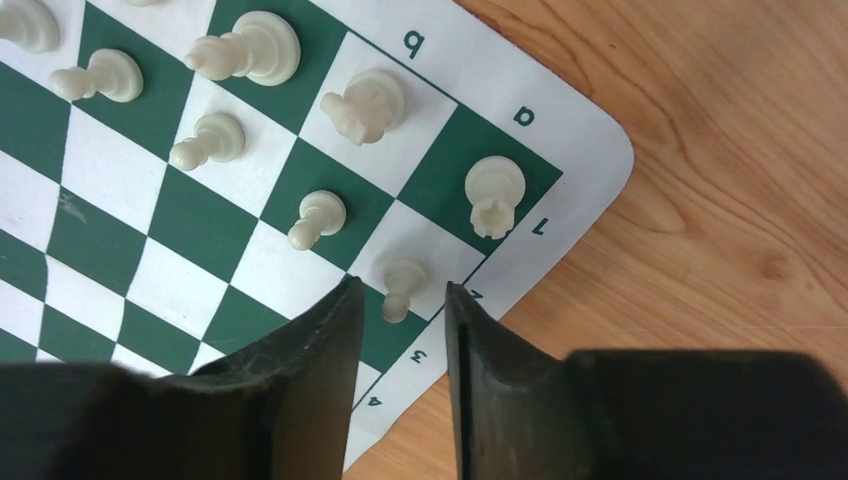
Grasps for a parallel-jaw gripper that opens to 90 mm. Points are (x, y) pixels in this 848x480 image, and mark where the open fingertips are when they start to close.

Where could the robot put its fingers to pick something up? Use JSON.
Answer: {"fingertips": [[165, 68], [257, 199]]}

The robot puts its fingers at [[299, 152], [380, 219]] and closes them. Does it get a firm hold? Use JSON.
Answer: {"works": false, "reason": "slips"}

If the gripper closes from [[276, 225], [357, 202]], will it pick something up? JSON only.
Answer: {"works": true}

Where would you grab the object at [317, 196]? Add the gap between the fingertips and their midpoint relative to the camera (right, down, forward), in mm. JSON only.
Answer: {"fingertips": [[280, 180], [358, 243]], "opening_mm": 33, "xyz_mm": [-33, -8, 143]}

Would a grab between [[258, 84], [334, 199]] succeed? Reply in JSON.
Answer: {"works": false, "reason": "misses"}

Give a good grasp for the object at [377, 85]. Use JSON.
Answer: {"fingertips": [[339, 141], [406, 61]]}

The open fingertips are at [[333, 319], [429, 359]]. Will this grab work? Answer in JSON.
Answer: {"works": false, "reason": "misses"}

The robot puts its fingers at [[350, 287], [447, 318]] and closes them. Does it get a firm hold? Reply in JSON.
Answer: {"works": true}

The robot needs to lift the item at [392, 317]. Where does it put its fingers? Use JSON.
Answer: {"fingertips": [[347, 275], [452, 316]]}

